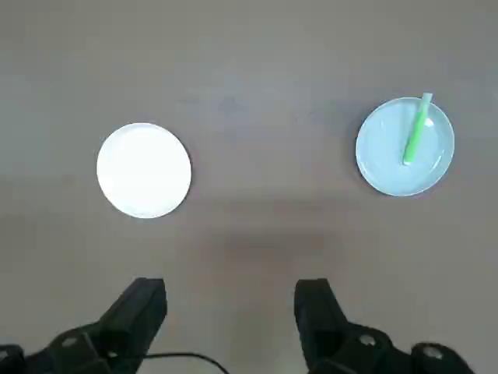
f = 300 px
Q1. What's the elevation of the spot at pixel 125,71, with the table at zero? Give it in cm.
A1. 0.0

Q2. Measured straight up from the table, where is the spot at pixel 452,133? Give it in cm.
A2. 1.5

